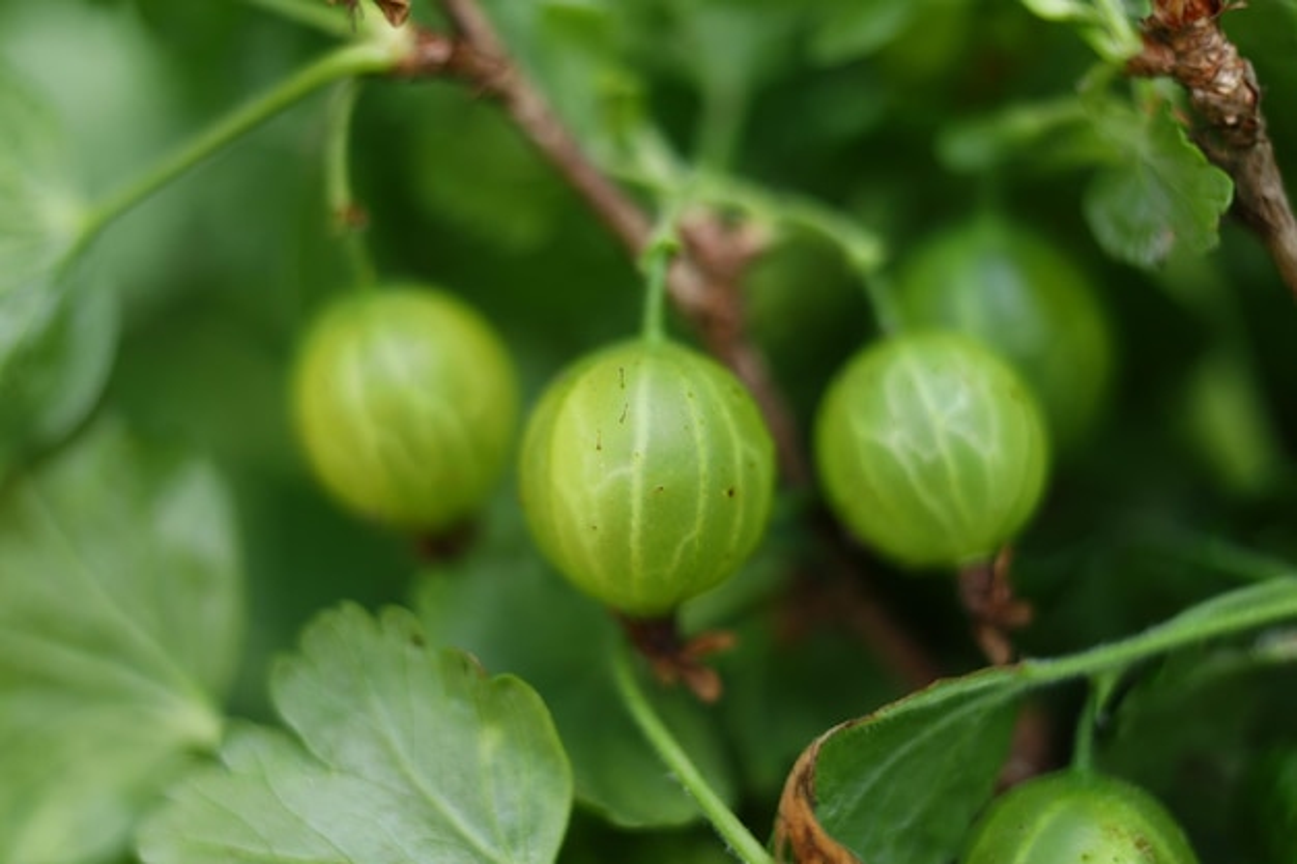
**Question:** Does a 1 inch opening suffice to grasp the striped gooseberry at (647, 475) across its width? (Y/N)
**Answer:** Y.

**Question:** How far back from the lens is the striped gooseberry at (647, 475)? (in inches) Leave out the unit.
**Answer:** 5

